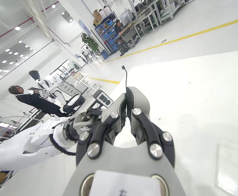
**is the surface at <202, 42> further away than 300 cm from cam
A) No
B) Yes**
A) No

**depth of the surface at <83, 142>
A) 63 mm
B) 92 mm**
A) 63 mm

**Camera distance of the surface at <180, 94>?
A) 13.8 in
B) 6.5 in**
A) 13.8 in

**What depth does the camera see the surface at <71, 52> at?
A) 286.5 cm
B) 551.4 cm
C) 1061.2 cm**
B) 551.4 cm

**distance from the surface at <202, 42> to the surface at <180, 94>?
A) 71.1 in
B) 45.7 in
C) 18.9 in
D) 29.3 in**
A) 71.1 in

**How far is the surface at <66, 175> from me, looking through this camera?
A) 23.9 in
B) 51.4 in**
B) 51.4 in

